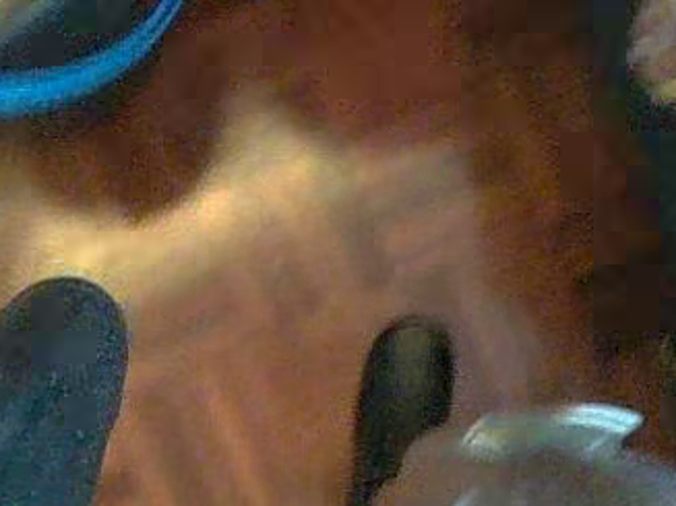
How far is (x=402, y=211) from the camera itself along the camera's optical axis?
0.648 meters

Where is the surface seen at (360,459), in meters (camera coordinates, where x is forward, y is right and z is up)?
(0.616, 0.016, -0.155)

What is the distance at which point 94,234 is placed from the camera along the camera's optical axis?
640 millimetres

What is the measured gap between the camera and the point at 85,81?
1.433ft

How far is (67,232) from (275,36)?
8.71 inches

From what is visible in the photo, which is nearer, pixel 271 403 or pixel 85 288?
pixel 85 288

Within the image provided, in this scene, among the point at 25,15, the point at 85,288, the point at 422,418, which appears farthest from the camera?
the point at 422,418

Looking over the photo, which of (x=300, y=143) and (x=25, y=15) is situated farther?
(x=300, y=143)

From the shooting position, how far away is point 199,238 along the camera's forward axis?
0.641 metres

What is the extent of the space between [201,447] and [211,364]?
64 mm

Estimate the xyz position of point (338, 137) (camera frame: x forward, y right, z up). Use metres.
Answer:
(0.649, -0.001, 0.089)

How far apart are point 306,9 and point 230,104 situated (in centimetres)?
9.5

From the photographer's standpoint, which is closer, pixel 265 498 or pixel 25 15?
pixel 25 15

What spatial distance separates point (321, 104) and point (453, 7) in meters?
0.128

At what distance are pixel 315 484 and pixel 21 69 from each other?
37.0cm

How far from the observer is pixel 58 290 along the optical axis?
0.093 meters

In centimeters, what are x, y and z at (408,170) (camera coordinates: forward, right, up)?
(64.8, 5.3, 6.3)

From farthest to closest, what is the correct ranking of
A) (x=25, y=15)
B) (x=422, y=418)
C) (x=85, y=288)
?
(x=422, y=418) → (x=25, y=15) → (x=85, y=288)

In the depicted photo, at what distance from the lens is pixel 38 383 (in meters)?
0.074

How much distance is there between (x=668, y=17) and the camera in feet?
1.273

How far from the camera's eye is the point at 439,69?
2.147 feet

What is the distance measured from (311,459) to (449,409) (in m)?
0.113

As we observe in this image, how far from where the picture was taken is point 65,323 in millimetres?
86
